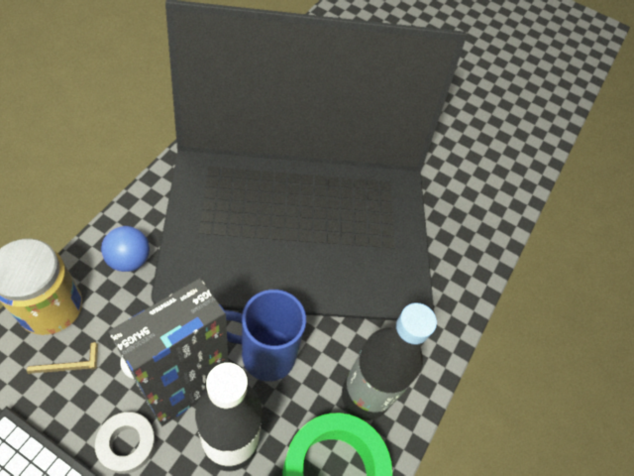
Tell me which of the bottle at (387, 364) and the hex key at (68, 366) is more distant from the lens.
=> the hex key
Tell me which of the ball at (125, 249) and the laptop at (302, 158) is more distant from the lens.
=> the laptop
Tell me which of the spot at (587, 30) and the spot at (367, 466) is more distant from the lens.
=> the spot at (587, 30)
